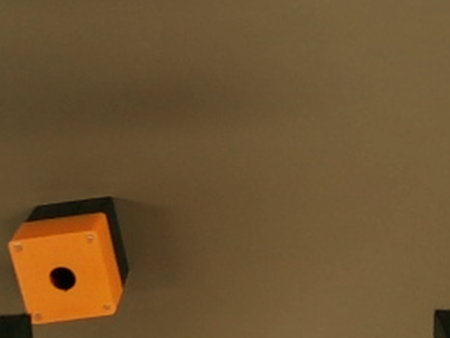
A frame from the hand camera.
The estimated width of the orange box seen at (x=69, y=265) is 8.7cm.
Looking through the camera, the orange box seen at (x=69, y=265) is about 54.9cm away.
